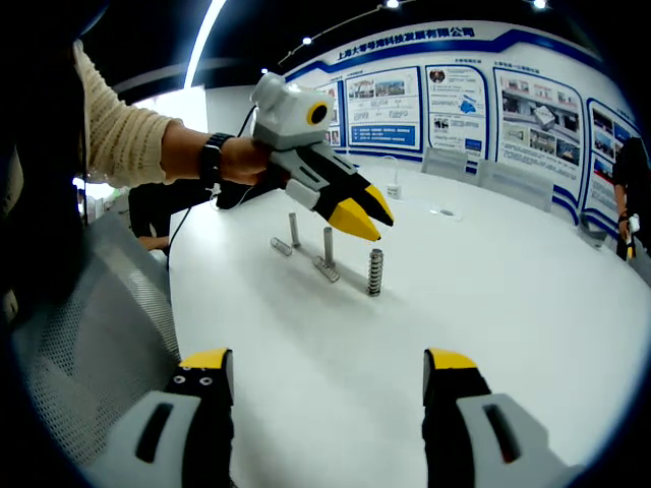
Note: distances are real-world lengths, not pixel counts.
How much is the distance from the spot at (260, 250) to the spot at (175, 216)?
516 mm
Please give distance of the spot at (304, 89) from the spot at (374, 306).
237 mm
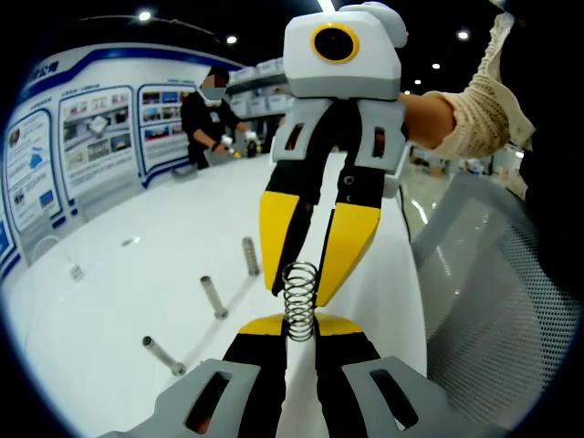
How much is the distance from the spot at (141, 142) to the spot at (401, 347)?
2477 mm
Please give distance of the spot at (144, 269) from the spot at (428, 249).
494 mm
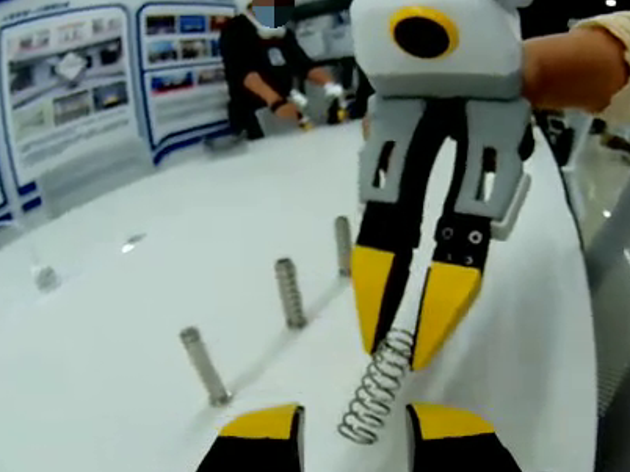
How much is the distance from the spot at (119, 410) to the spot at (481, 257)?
246 mm
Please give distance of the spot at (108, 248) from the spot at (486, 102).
545 mm
